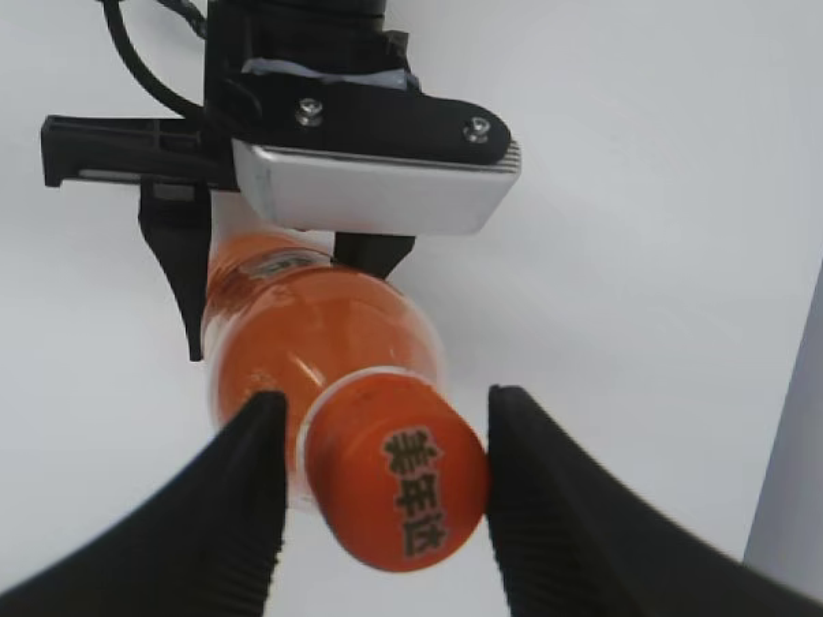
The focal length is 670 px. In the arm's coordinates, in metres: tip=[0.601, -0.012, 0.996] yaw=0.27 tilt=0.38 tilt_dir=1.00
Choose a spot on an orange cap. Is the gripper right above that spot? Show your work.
Orange cap: at (397, 470)
Going straight down, the gripper lands at: (389, 443)
Error right in the image ≈ -0.004 m
Error up in the image ≈ 0.001 m
Image right, in the arm's axes = (cos(yaw), sin(yaw)) = (cos(0.27), sin(0.27)) = (0.964, 0.267)
Image up, in the arm's axes = (-sin(yaw), cos(yaw)) = (-0.267, 0.964)
Move = error right * image right + error up * image up = -0.004 * (0.964, 0.267) + 0.001 * (-0.267, 0.964) = (-0.004, 0.000) m
Goal = tip + move = (0.601, -0.012) + (-0.004, 0.000) = (0.597, -0.012) m
Distance to move = sqrt((-0.004)^2 + 0.000^2) = 0.004 m
Lined up (within 0.02 m)? 0.004 < 0.02, so yes
